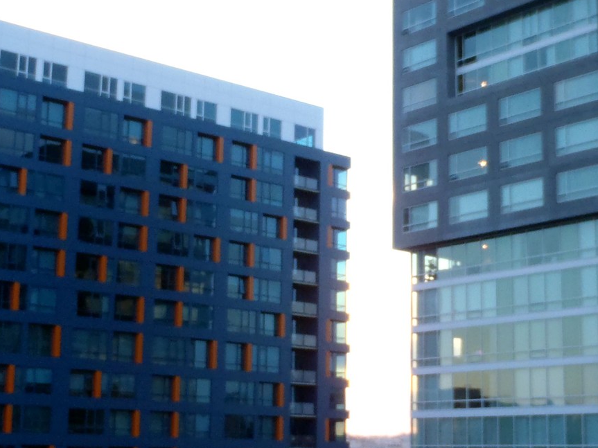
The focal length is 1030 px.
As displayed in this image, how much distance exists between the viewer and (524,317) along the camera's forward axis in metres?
63.3

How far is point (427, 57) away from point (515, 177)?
11.6 m

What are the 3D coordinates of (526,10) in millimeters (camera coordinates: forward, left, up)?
(64904, -14338, 13435)

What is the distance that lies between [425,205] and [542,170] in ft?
30.4

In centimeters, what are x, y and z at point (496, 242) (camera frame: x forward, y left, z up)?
(6539, -1259, -115)

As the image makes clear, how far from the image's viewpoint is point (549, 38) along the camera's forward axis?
6322cm

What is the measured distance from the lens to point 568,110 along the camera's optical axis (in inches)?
2399

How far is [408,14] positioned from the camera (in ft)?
235

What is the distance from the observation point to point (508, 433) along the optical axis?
63186 millimetres

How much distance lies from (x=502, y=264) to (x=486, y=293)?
87.0 inches

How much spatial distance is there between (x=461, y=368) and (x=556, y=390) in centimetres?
747

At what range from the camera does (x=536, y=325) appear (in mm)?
62541

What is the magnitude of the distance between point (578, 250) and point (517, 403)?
1018 cm

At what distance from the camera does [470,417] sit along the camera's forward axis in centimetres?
6550

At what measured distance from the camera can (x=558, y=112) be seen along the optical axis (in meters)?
61.4

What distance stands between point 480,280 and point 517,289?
297 centimetres

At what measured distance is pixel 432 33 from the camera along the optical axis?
2737 inches

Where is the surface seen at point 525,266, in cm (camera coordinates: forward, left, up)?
(6355, -1405, -267)
